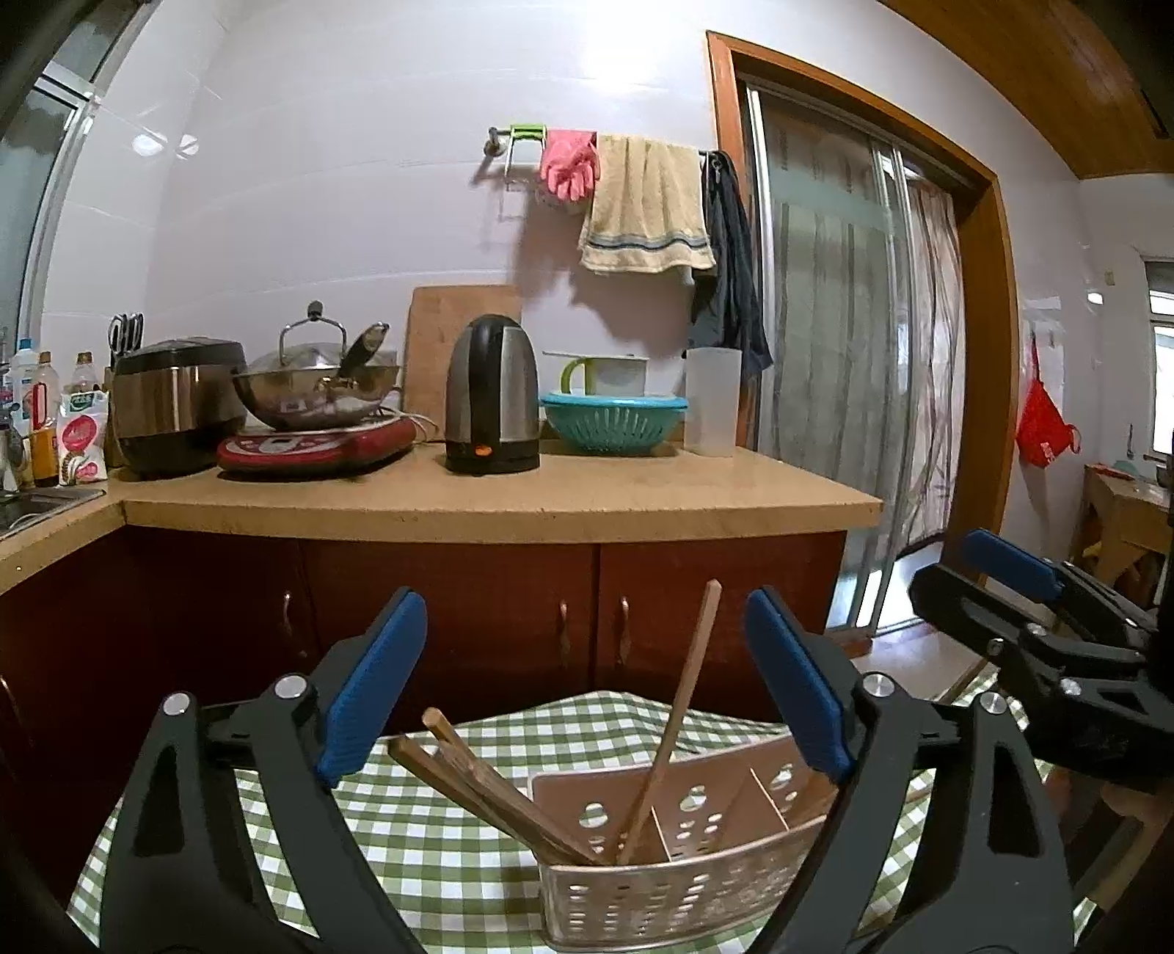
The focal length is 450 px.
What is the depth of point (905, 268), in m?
1.219
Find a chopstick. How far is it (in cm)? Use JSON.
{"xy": [711, 597], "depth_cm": 20.6}
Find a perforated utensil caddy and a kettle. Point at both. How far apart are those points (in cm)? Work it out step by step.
Perforated utensil caddy: pixel (731, 829), depth ≈ 20.0 cm
Kettle: pixel (491, 398), depth ≈ 61.2 cm
Gap in the image plane ≈ 38.8 cm
Depth gap = 61.2 − 20.0 = 41.2 cm
Distance = √(gap in the image plane² + depth gap²) = √(38.8² + 41.2²) = 56.6 cm
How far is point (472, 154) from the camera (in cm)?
88.6
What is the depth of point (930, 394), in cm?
151.4
